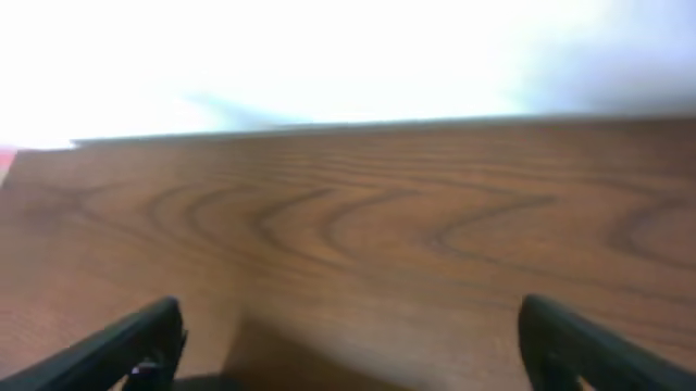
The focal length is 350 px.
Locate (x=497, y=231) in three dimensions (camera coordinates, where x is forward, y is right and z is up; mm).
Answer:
(286, 124, -31)

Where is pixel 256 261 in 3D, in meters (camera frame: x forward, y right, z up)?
(0.385, -0.097, -0.074)

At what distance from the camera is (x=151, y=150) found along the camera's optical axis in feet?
1.778

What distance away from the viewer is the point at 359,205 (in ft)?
1.149

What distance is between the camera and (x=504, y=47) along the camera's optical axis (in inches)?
9.90

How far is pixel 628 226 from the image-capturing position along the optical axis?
24.8cm

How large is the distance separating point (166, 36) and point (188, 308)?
0.292 meters

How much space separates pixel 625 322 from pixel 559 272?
1.87 inches

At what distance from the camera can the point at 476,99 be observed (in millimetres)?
312

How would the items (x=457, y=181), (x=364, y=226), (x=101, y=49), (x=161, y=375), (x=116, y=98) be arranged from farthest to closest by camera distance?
(x=116, y=98) → (x=101, y=49) → (x=364, y=226) → (x=457, y=181) → (x=161, y=375)

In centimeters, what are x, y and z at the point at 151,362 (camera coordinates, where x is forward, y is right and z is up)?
(8.5, -4.7, -4.1)

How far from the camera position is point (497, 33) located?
0.241 m

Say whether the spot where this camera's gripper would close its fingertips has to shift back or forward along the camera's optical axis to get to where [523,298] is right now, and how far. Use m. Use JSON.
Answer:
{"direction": "forward", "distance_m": 0.168}

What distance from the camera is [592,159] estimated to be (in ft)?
0.892

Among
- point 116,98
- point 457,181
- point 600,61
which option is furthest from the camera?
point 116,98

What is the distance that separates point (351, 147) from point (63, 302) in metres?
0.492

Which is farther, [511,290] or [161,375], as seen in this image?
[511,290]

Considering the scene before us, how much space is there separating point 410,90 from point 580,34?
0.132 meters

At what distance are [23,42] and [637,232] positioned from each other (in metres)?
0.619

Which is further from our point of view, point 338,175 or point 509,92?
point 338,175

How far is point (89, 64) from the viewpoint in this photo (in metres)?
0.405

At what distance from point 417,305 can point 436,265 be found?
0.123 ft

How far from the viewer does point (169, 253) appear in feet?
1.476

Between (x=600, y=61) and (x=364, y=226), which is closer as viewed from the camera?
(x=600, y=61)

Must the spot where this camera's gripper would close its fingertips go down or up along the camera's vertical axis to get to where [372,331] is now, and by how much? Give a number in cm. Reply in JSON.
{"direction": "down", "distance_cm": 8.5}

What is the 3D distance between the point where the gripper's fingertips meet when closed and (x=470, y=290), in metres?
0.215

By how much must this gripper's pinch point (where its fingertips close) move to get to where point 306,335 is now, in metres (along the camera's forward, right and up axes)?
(0.236, -0.036, -0.098)
